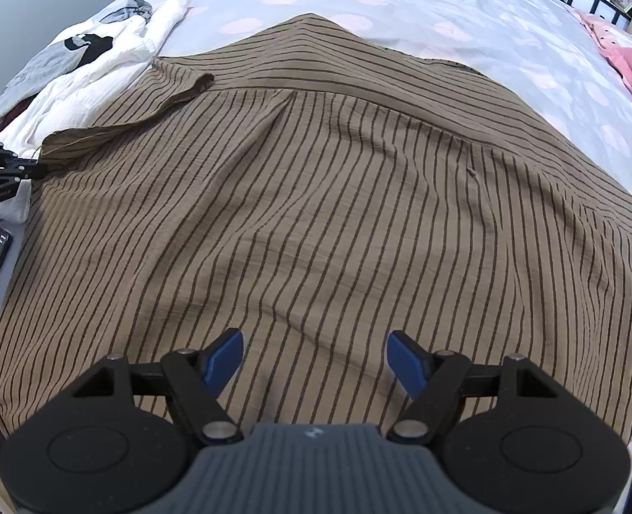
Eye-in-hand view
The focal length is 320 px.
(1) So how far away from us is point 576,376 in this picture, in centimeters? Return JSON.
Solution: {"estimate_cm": 18.3}
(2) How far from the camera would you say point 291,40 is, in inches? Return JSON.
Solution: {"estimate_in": 12.3}
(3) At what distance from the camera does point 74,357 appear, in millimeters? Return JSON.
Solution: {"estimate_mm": 202}
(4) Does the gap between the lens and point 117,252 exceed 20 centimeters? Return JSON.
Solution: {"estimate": true}
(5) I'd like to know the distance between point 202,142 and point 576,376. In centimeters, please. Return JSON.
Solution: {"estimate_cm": 38.9}
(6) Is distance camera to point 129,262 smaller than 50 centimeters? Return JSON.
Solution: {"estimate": true}
